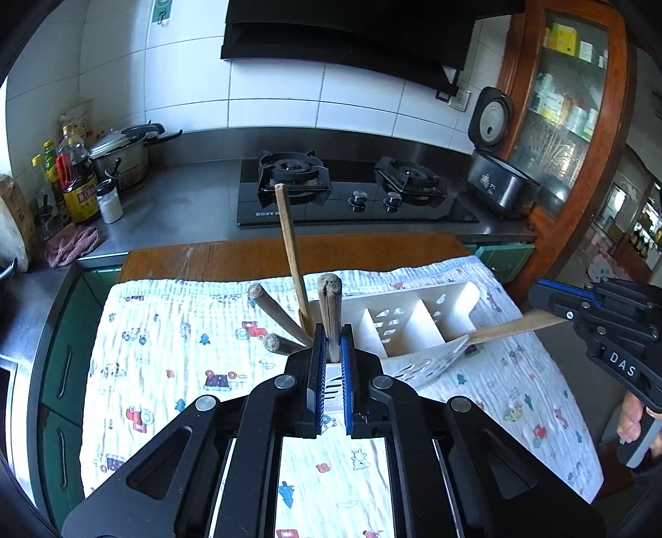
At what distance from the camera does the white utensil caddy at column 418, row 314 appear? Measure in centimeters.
25.4
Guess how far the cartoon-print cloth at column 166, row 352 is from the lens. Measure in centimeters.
27.8
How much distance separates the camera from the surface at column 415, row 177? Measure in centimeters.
78.8
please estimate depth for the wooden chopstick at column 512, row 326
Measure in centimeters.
18.5
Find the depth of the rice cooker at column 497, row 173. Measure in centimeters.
77.0
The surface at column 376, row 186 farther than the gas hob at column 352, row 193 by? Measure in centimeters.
12.5
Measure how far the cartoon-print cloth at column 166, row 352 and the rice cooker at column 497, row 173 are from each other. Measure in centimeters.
108.4
